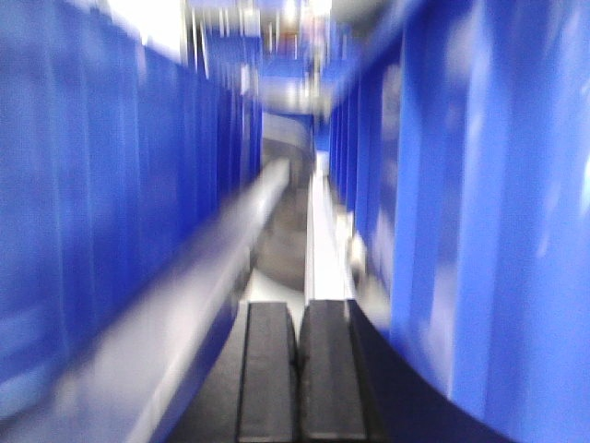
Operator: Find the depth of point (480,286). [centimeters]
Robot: 17.7 cm
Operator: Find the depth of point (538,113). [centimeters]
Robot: 16.1 cm
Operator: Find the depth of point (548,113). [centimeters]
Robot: 16.0 cm
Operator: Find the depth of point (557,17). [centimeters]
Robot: 15.6 cm
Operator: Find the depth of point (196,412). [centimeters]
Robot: 7.4 cm
